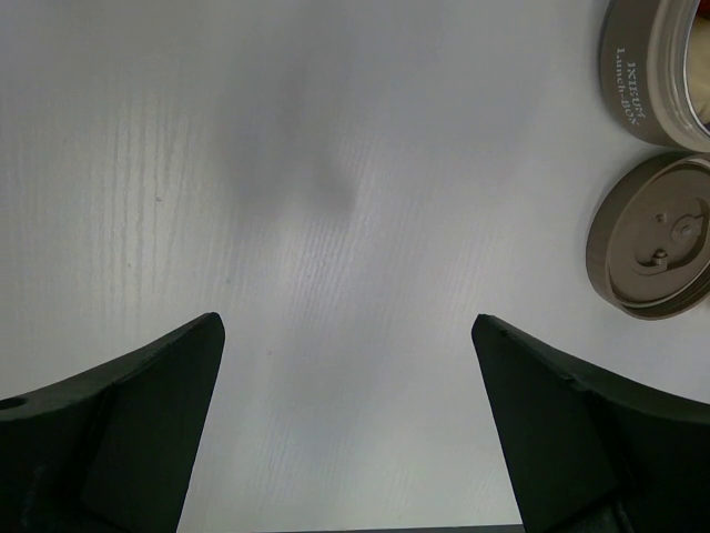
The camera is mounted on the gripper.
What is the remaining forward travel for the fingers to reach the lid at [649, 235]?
Around 129 millimeters to go.

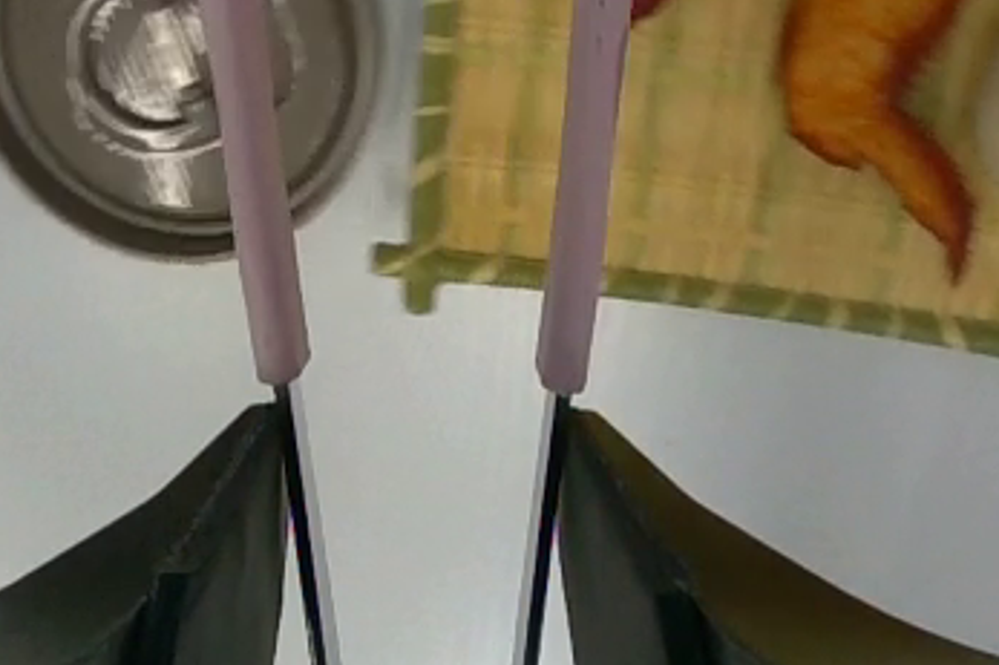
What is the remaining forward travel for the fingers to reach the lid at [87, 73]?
Around 166 millimeters to go.

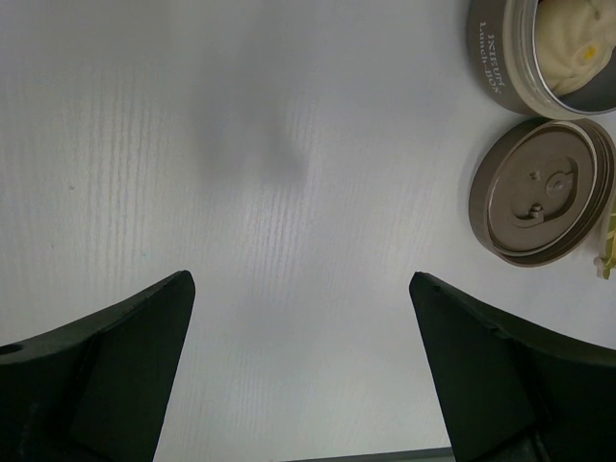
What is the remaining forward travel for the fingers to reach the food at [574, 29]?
Around 138 millimeters to go.

